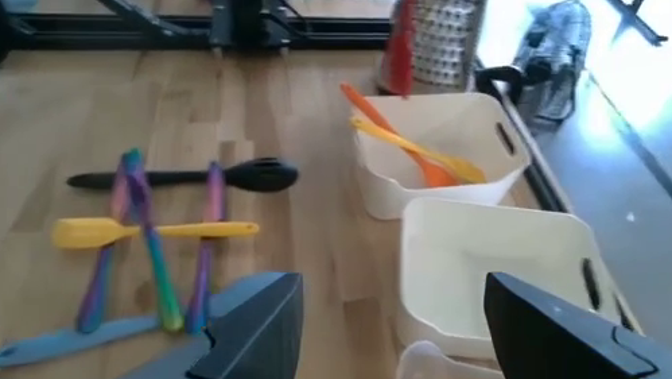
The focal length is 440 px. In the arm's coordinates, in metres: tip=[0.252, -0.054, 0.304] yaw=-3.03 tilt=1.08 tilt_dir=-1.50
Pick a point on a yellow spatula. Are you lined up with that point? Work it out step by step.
Yellow spatula: pixel (77, 232)
Where the gripper would land if it went straight down: below the image
Gap right in the image ≈ -0.277 m
Gap up in the image ≈ 0.214 m
Image right, in the arm's axes = (cos(yaw), sin(yaw)) = (cos(-3.03), sin(-3.03)) = (-0.994, -0.111)
Image up, in the arm's axes = (-sin(yaw), cos(yaw)) = (0.111, -0.994)
Move = gap right × image right + gap up × image up = -0.277 × (-0.994, -0.111) + 0.214 × (0.111, -0.994) = (0.299, -0.182) m
Goal = tip + move = (0.252, -0.054) + (0.299, -0.182) = (0.551, -0.236) m
Distance to move = √(0.299² + (-0.182)²) = 0.350 m
Lined up (within 0.02 m)? 0.350 ≥ 0.02, so no
